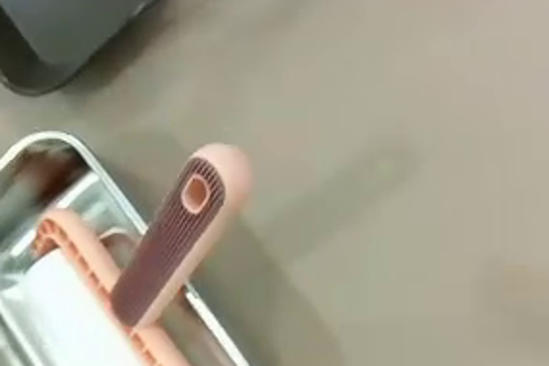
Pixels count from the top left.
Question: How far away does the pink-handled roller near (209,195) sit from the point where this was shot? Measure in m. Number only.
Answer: 0.239

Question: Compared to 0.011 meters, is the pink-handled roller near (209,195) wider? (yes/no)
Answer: Yes.

